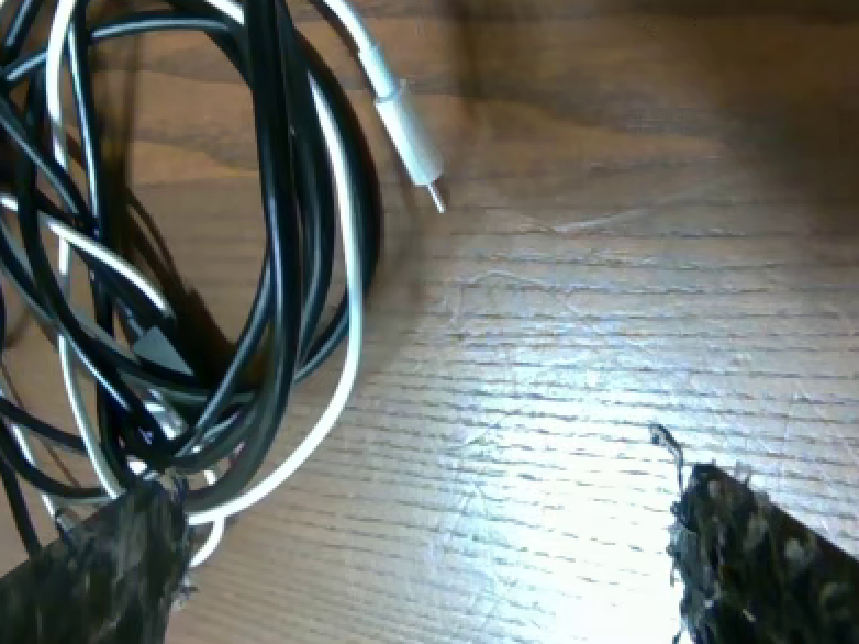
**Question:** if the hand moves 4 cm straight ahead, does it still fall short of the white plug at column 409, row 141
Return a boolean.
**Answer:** True

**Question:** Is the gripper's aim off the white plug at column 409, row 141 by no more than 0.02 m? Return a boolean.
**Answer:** False

